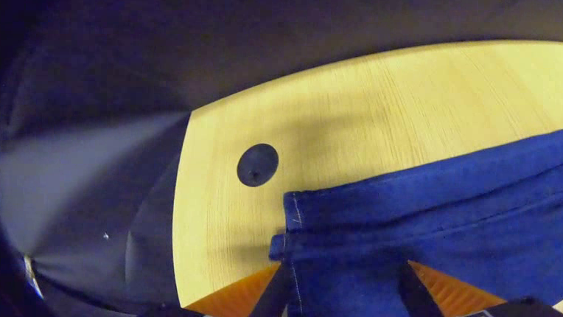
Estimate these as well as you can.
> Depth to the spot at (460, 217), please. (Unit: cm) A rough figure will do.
15 cm or so.
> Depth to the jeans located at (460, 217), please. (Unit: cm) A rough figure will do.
15 cm or so.
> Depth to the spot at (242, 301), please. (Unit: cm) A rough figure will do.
10 cm or so.
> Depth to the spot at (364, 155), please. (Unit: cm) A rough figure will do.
23 cm or so.
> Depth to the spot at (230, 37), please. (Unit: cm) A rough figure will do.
22 cm or so.
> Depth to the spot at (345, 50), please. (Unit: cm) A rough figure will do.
26 cm or so.
